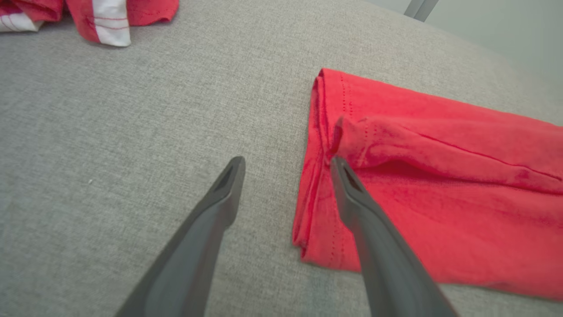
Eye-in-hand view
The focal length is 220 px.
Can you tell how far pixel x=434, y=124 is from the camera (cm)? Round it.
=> 11 centimetres.
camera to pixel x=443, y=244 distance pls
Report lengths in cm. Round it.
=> 11 centimetres.
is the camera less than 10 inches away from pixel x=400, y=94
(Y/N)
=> Y.
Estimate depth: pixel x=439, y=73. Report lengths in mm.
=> 211 millimetres.
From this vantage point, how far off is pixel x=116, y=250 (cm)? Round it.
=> 9 centimetres.
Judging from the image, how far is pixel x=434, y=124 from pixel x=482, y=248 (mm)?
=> 72 millimetres.
